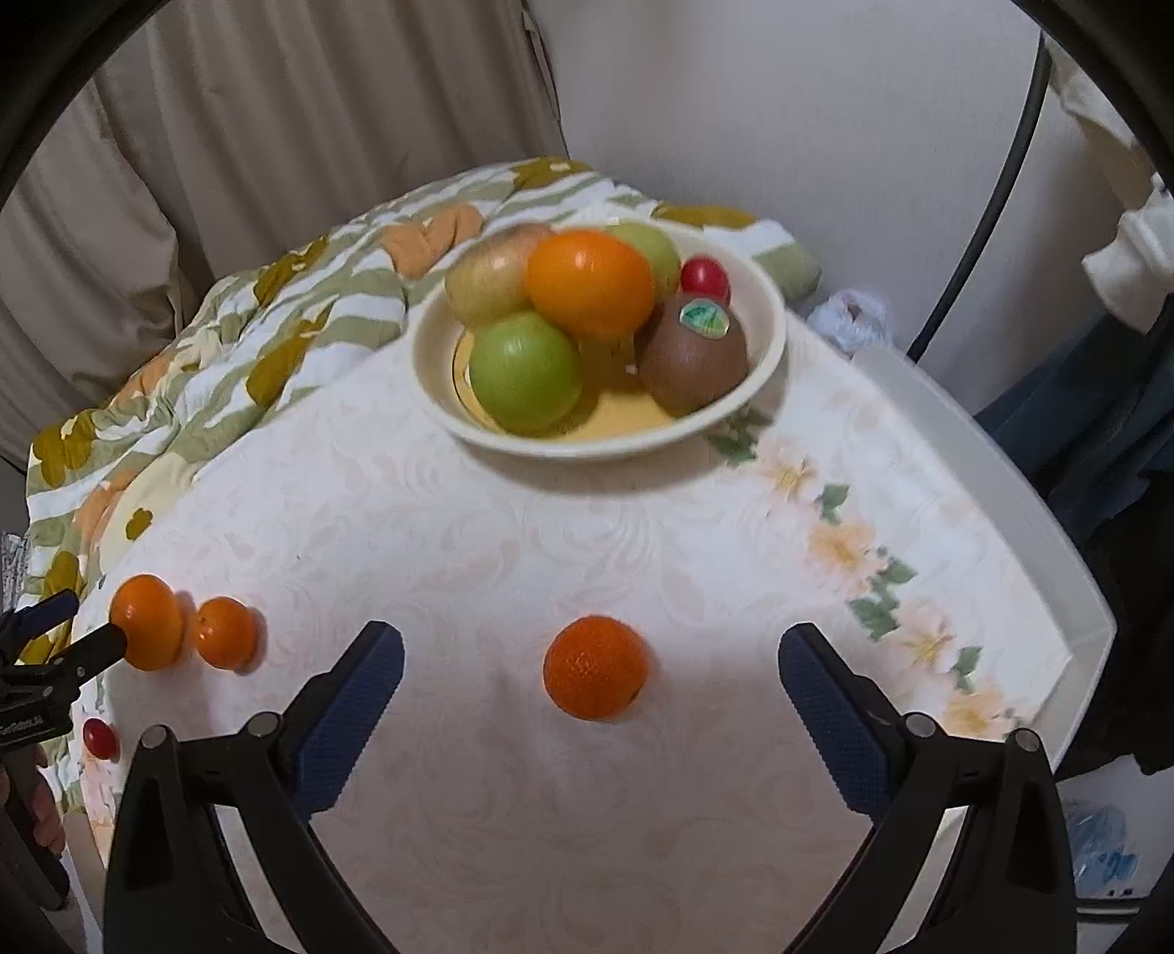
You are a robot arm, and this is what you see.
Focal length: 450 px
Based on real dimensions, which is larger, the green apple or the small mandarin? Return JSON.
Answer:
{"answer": "green apple"}
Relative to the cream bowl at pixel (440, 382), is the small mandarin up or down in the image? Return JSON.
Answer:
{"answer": "down"}
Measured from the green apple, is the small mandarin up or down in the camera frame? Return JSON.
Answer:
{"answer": "down"}
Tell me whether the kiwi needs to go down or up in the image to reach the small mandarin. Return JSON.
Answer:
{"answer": "down"}
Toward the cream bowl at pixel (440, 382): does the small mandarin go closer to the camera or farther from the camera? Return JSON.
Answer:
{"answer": "farther"}
